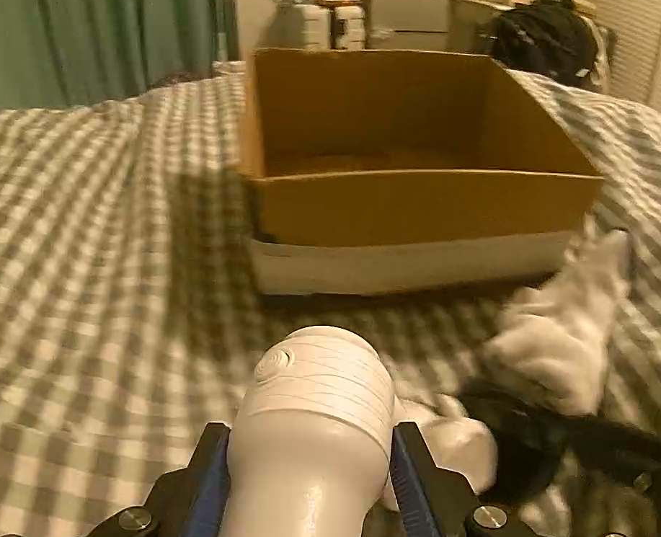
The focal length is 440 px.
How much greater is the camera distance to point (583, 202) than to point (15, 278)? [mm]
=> The gap is 53 mm.
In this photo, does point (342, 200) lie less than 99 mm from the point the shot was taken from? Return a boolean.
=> False
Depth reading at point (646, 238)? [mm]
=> 270 mm or so.
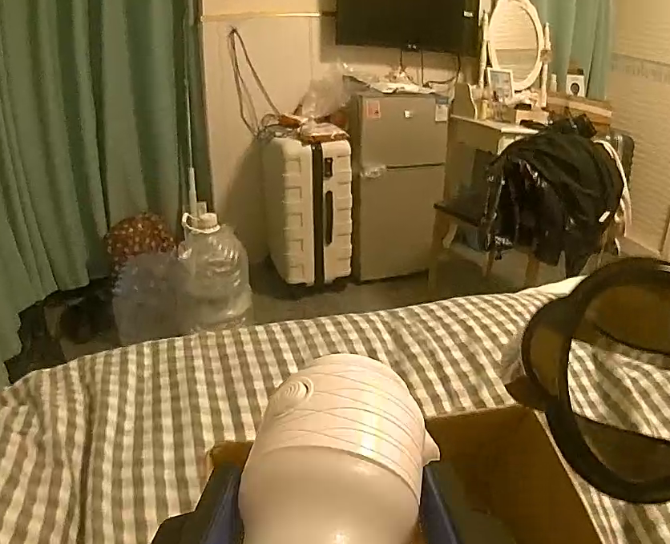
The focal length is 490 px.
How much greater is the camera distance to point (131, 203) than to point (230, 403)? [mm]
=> The gap is 1715 mm.
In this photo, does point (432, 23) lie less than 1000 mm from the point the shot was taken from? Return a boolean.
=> False
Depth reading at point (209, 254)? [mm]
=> 1568 mm or so.
